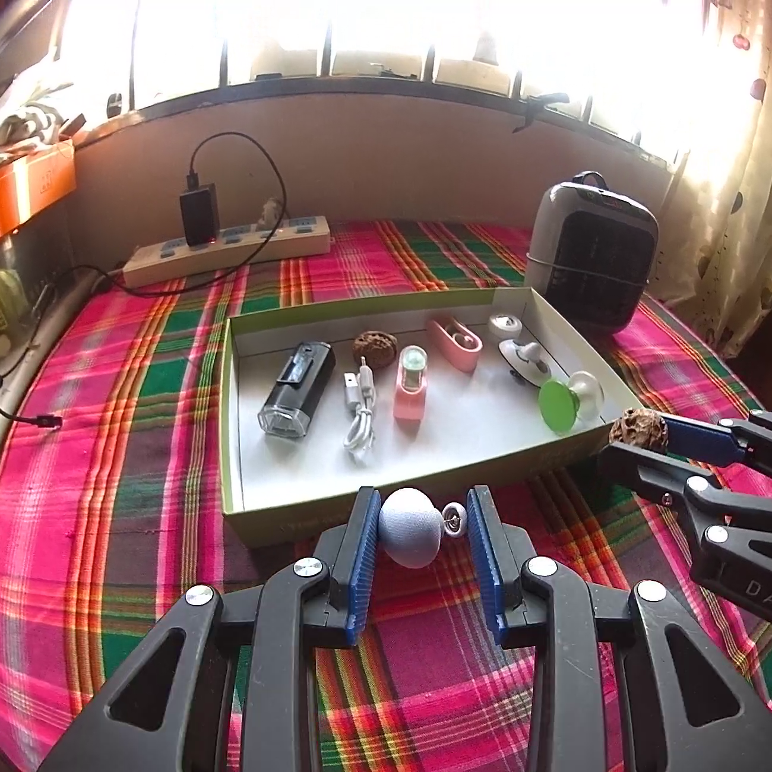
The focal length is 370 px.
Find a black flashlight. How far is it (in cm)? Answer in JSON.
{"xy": [299, 386], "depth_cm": 19.6}
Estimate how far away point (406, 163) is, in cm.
43.4
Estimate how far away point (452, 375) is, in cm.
25.3
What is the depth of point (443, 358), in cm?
26.3
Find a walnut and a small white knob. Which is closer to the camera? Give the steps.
Walnut: pixel (374, 347), depth ≈ 22.8 cm
Small white knob: pixel (411, 526), depth ≈ 10.3 cm
Compare the depths: 10.3 < 22.8
Closer to the camera: small white knob
